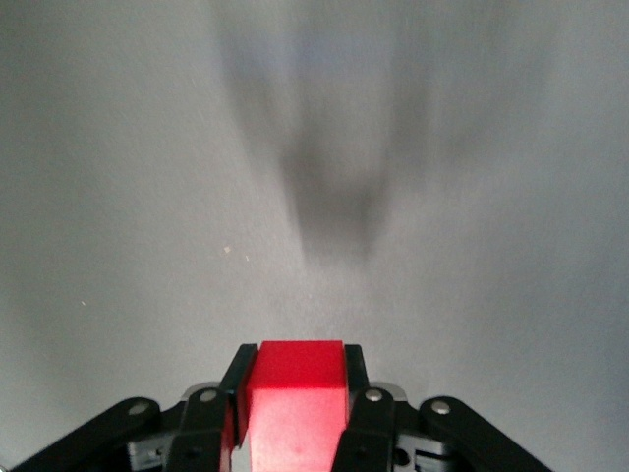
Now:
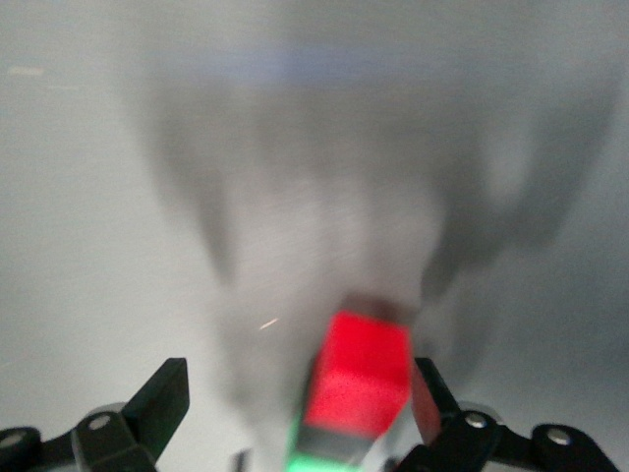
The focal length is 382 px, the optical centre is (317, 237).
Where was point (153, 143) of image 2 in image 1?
[287, 293]
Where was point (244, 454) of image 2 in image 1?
out of view
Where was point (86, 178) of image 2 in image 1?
[236, 310]
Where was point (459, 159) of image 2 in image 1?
[478, 310]
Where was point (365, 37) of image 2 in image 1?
[428, 249]
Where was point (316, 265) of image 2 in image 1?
[380, 365]
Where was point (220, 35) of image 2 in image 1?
[343, 242]
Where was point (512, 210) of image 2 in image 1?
[509, 338]
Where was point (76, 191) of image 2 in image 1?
[226, 316]
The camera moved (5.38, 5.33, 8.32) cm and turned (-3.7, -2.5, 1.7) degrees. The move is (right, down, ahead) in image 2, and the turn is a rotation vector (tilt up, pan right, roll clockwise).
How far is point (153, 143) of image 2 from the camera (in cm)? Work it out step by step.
In image 1: (287, 293)
Lens distortion: small
Without the rotation = (287, 293) rotated by (3.7, 2.5, -1.7) degrees = (305, 269)
Shift in x = 305 - 153 = 152 px
Pixels from centre = 305 - 317 = -12 px
Depth = (focal length * move right - pixels from centre * move ahead) / shift = (382 * 5.38 - (-12) * 8.32) / 152 = (2055.16 - (-99.84)) / 152 = 2155 / 152 = 14.2 cm
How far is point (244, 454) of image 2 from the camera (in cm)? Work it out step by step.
In image 1: out of view, so can't triangulate
Depth by eye ≈ 24.6 cm
